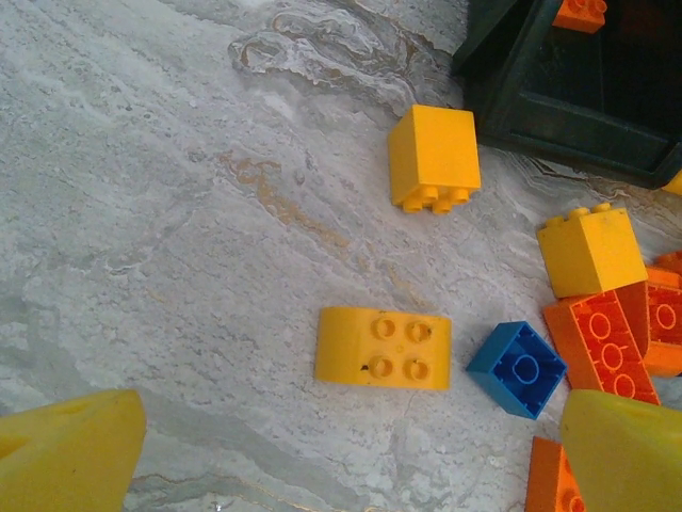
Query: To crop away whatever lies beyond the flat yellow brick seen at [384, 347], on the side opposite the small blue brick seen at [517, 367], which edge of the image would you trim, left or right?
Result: Left
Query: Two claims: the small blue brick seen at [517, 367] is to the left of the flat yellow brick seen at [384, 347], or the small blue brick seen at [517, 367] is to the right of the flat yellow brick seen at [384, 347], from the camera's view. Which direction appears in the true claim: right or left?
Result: Right
